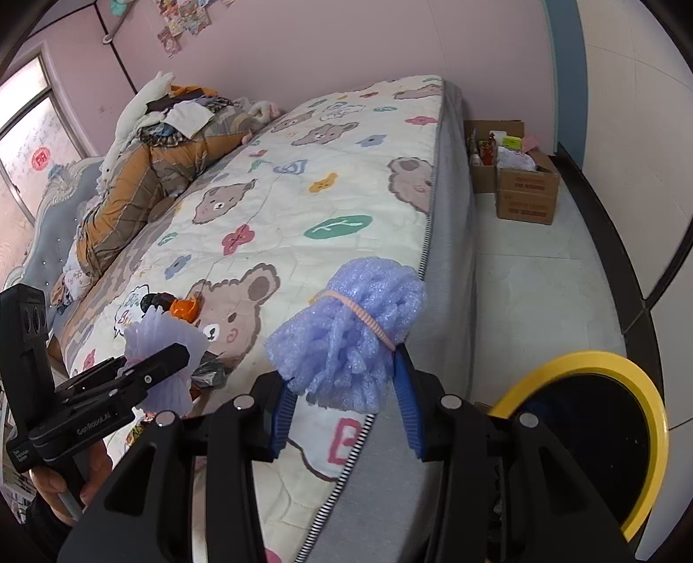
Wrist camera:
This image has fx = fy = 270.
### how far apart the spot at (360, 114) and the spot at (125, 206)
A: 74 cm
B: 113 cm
B

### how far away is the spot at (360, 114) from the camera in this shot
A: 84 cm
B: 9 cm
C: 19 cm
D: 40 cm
A

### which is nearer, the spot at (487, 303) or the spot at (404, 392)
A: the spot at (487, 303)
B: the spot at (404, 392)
B

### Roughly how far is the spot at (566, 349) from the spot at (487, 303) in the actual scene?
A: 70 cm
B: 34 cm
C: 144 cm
B

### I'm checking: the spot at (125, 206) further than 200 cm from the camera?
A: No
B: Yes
A

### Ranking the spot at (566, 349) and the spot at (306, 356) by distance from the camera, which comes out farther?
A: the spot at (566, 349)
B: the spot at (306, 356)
A

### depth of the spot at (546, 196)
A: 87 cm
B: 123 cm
A

